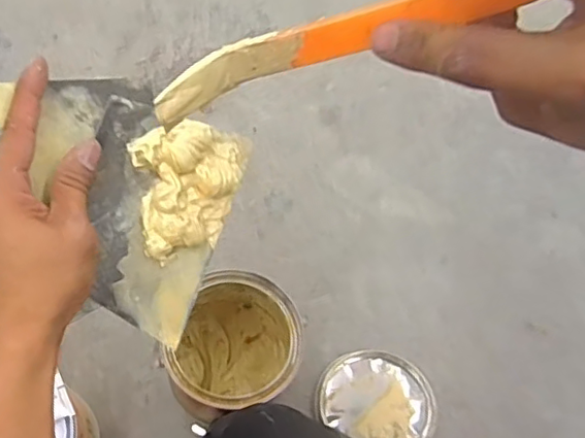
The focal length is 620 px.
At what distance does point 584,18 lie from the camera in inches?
9.56

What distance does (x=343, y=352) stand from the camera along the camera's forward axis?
86.2 centimetres

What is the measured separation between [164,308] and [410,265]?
0.60 m

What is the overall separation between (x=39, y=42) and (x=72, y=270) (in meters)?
0.83

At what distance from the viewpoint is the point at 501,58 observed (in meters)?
0.25

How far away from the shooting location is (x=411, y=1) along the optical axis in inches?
10.78

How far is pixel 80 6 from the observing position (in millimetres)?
1079

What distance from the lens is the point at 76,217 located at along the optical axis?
331mm

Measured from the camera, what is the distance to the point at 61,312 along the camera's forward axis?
318mm

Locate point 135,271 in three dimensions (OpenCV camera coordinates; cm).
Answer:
(-9.8, 3.3, 37.7)

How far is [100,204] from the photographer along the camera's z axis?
367 millimetres

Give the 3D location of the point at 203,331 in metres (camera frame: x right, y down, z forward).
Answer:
(-0.121, 0.151, 0.818)

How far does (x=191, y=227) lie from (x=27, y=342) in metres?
0.13

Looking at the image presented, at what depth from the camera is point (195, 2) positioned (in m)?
1.09

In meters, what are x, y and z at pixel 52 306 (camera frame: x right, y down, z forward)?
(-0.128, 0.046, 0.312)

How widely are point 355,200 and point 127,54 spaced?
44.0 cm
